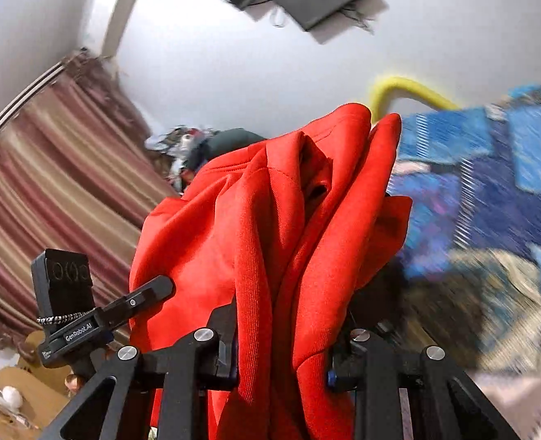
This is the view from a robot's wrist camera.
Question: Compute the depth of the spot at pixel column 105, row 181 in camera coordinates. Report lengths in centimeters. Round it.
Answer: 145 cm

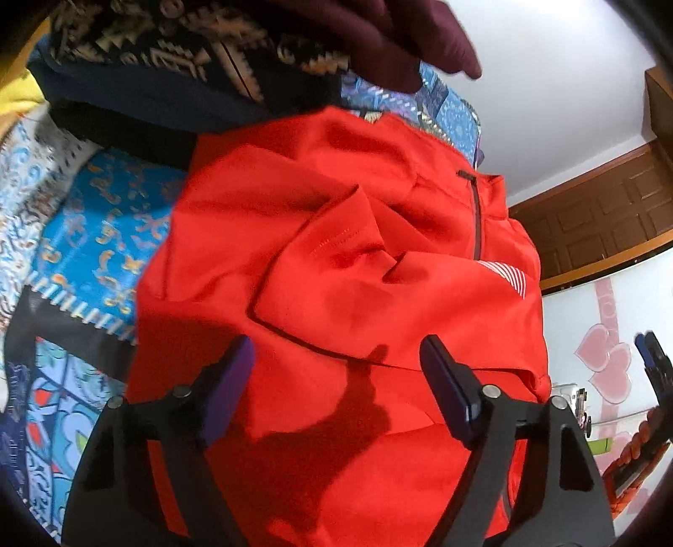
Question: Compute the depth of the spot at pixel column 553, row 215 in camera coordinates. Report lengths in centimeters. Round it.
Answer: 146 cm

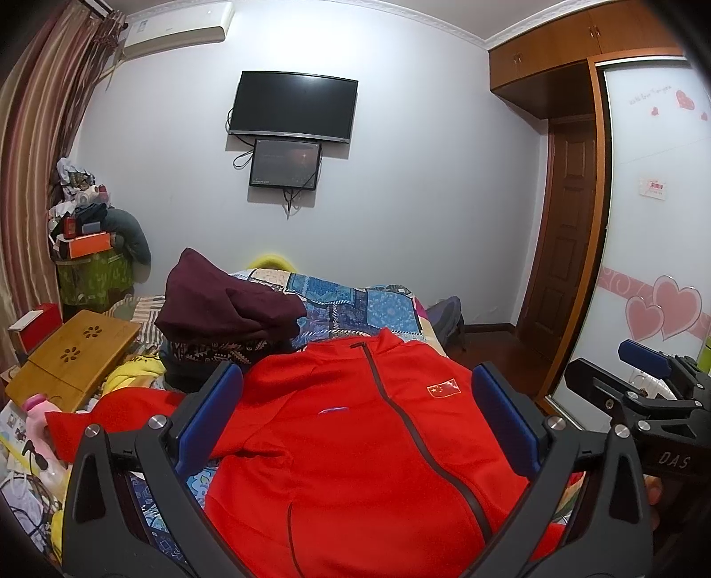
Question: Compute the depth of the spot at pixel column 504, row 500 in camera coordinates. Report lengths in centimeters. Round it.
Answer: 20 cm

